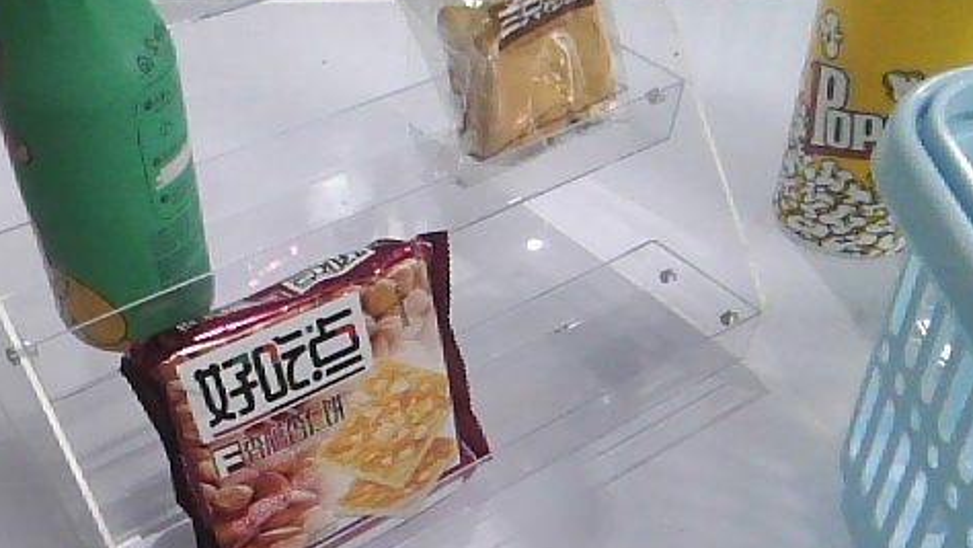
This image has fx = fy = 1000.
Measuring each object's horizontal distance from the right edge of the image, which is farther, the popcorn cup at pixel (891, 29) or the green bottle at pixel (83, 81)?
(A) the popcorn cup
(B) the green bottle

B

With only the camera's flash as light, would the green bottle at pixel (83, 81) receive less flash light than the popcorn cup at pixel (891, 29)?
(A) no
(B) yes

A

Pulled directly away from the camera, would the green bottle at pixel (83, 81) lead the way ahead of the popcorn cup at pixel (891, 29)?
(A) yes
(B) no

B

